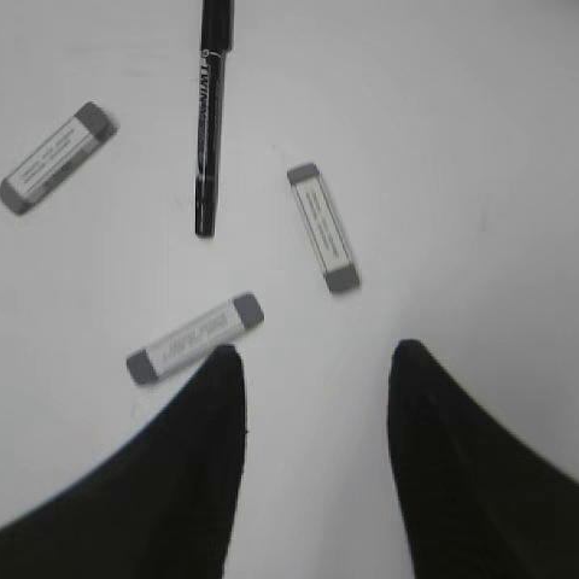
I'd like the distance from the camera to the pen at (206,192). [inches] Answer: About 11 inches
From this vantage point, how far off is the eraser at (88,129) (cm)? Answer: About 28 centimeters
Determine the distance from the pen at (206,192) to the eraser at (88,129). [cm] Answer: About 6 centimeters
